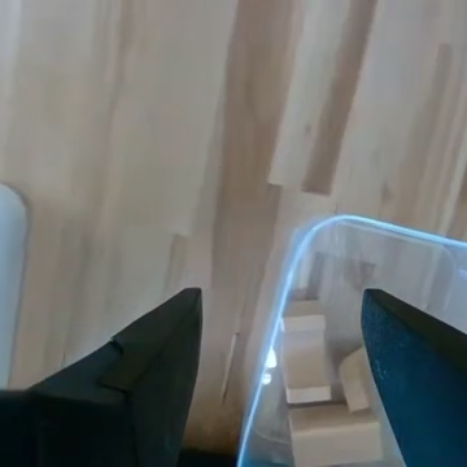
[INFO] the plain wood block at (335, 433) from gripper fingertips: 0.216 metres
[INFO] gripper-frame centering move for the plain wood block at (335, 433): right by 0.047 metres, down by 0.168 metres
